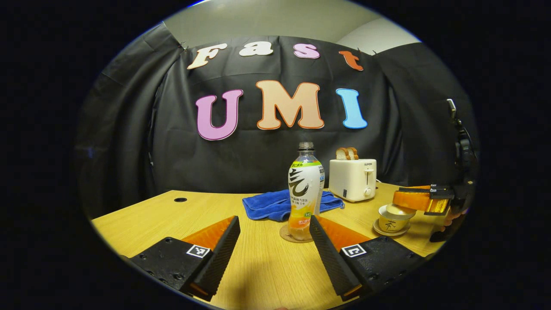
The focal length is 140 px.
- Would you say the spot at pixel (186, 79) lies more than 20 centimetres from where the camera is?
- yep
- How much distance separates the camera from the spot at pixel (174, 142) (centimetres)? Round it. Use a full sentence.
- The camera is separated from the spot at pixel (174, 142) by 57 centimetres.
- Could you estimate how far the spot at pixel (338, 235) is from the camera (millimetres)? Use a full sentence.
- The spot at pixel (338, 235) has a depth from the camera of 95 millimetres.
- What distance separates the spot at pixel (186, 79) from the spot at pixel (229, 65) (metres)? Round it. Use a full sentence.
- The Euclidean distance from the spot at pixel (186, 79) to the spot at pixel (229, 65) measures 0.29 metres.
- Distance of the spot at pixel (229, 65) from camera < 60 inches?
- yep
